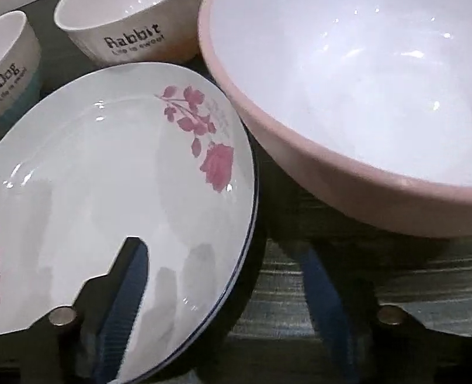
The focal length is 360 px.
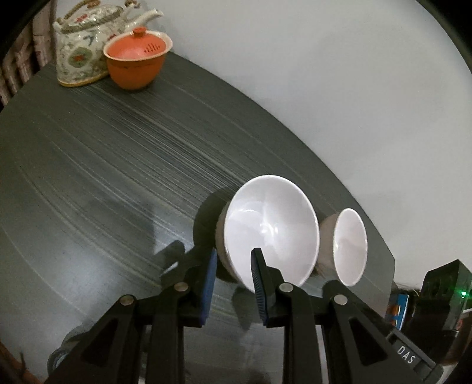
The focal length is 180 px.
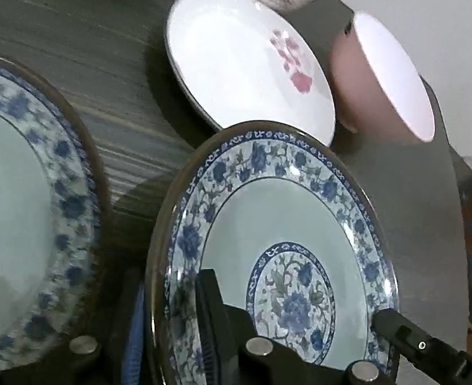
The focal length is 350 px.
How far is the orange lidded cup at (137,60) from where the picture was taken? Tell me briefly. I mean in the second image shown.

12.4 centimetres or so.

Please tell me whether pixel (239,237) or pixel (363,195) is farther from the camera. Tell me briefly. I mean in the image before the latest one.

Looks like pixel (363,195).

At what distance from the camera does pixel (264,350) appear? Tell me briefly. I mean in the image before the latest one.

Maybe 19.1 centimetres.

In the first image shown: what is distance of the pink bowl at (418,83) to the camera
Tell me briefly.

Looks like 15.5 centimetres.

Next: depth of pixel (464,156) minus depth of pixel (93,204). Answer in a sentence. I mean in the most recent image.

I'd say 72.3 centimetres.

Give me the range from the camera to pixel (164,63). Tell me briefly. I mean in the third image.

Approximately 24.6 centimetres.

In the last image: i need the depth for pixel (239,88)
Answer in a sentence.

It's 27.6 centimetres away.

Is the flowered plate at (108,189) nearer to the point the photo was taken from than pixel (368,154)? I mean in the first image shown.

no

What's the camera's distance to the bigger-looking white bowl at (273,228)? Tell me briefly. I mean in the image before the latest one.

Depth: 20.1 centimetres.

